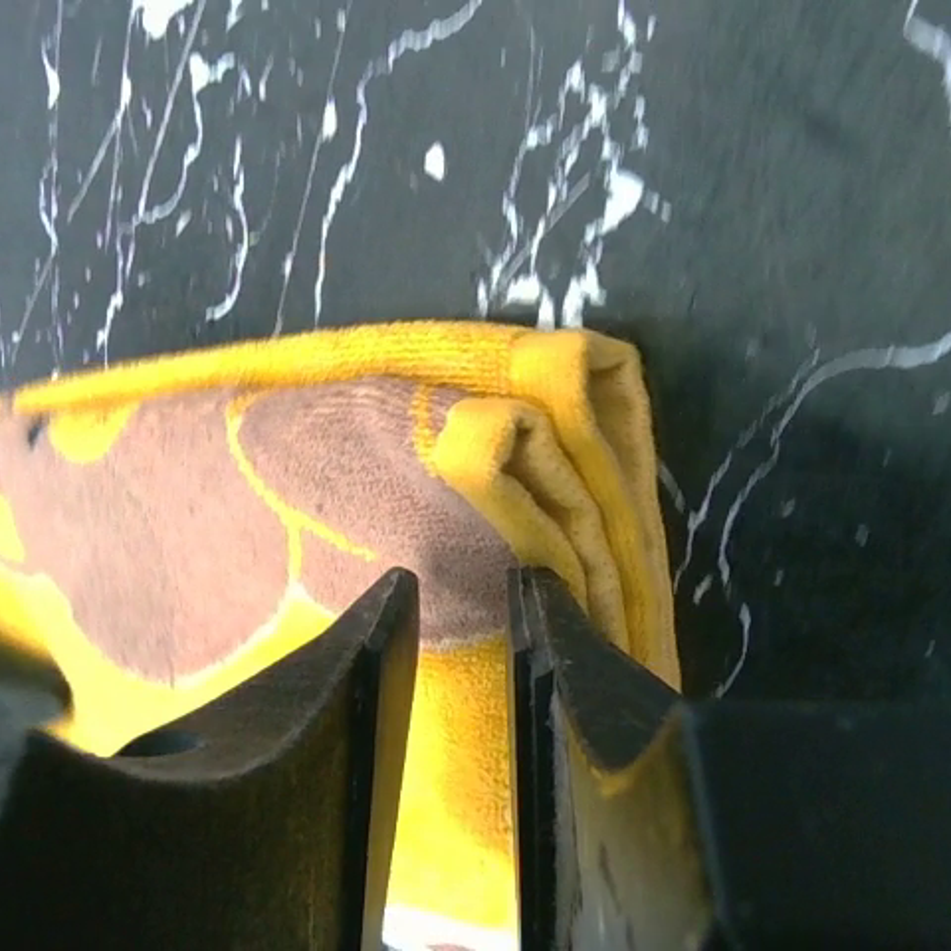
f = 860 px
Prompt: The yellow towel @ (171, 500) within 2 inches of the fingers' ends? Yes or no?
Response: no

